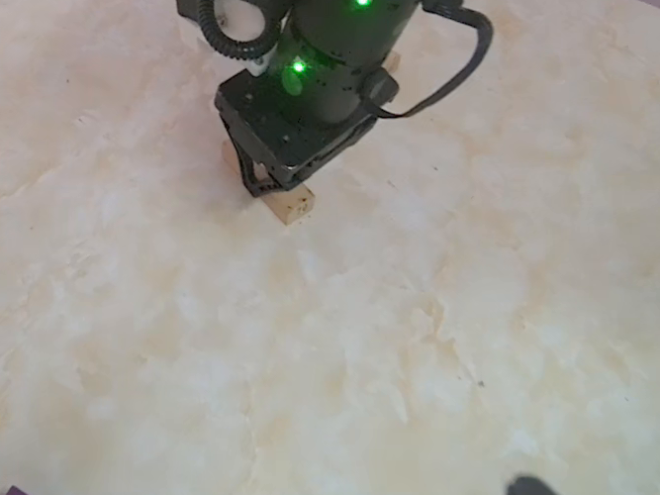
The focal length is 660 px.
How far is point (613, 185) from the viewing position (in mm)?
530

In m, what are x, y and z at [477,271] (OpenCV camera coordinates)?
(0.092, 0.011, 0.468)

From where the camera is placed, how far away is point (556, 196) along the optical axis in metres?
0.517

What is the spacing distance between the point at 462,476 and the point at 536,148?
10.00 inches

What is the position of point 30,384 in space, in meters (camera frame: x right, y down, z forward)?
(-0.173, 0.074, 0.374)

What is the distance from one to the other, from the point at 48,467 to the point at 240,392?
0.360ft

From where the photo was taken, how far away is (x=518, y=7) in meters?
0.647

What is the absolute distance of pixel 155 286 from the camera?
42.2cm

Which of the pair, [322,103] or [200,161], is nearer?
[322,103]

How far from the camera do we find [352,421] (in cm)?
39.8

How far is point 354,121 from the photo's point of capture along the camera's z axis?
1.290 feet

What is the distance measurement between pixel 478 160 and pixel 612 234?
3.86 inches

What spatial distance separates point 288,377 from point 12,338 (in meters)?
0.166

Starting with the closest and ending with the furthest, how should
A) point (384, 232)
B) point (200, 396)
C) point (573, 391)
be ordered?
point (200, 396), point (573, 391), point (384, 232)

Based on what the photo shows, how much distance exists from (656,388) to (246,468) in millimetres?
242

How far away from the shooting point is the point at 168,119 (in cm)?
50.4

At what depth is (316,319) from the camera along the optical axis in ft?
1.405

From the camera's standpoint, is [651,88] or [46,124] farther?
[651,88]

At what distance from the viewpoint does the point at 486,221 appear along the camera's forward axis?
49.4 centimetres

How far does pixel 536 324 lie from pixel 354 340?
11.5 centimetres

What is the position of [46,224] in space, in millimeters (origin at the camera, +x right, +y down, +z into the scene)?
(-195, -14, 434)

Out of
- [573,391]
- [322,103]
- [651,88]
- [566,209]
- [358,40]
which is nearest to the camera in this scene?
[358,40]

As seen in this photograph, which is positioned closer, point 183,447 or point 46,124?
point 183,447
